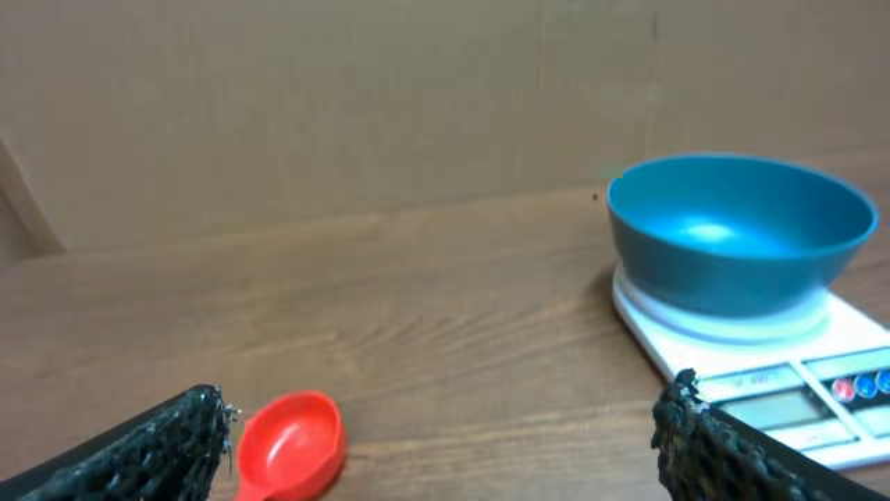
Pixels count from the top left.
You're looking through the wrist camera. How would you move to aim straight at the red scoop at (289, 444)?
Options: right: 10 cm and up: 17 cm | left: 10 cm and down: 17 cm | left: 10 cm and up: 17 cm | right: 10 cm and down: 17 cm
left: 10 cm and down: 17 cm
How far forward is the red scoop at (289, 444), measured from the fingertips along where the gripper points?
Options: 13 cm | 1 cm | 3 cm | 6 cm
13 cm
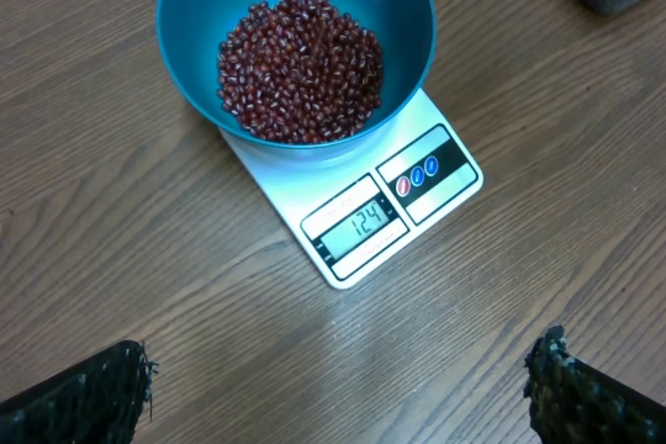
You're looking through the wrist camera. How would you move to aim straight at the blue bowl at (188, 56)?
Options: right: 10 cm and up: 6 cm | left: 10 cm and up: 6 cm | left: 10 cm and down: 6 cm | right: 10 cm and down: 6 cm
left: 10 cm and up: 6 cm
How far forward is the beans at (302, 68), measured from the fingertips along where the gripper points?
Options: 23 cm | 43 cm
23 cm
